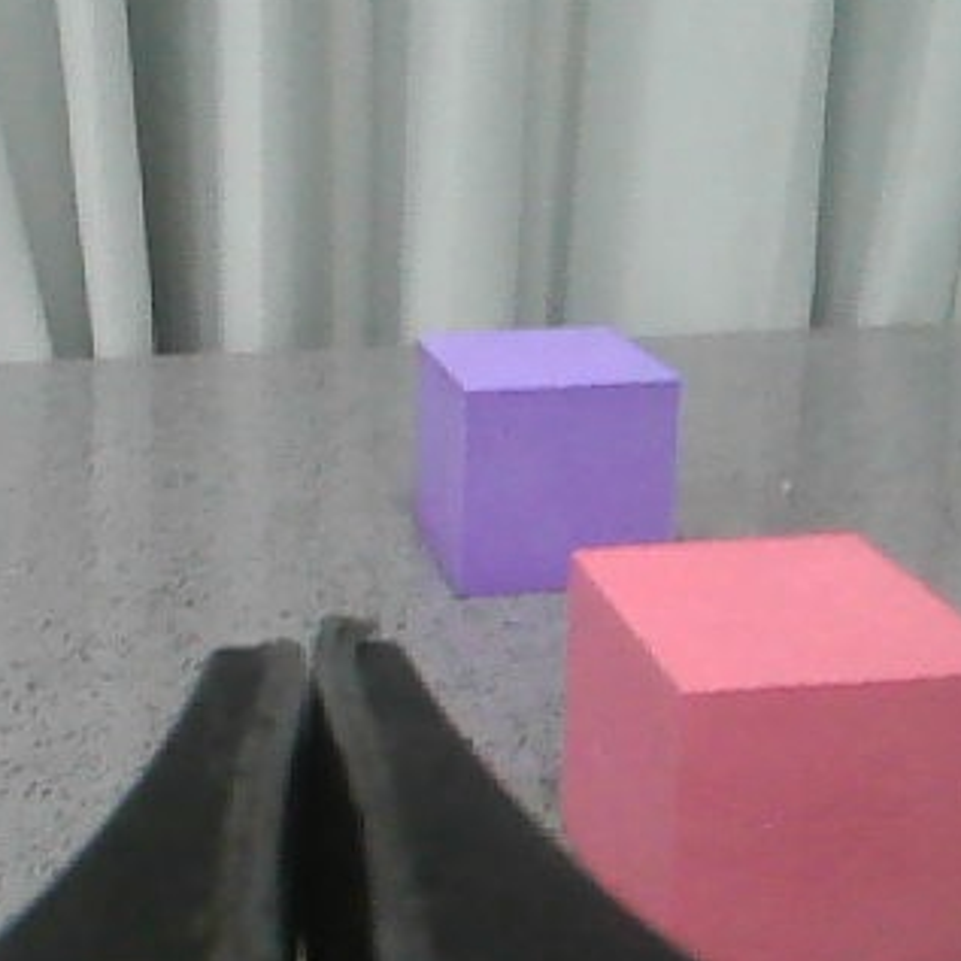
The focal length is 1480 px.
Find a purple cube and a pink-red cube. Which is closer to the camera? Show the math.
Purple cube: pixel (547, 447), depth ≈ 40.3 cm
Pink-red cube: pixel (795, 729), depth ≈ 24.2 cm
Compare the depths: 24.2 < 40.3
Closer: pink-red cube
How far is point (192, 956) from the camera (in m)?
0.072
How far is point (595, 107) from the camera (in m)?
0.692
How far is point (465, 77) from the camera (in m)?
0.647
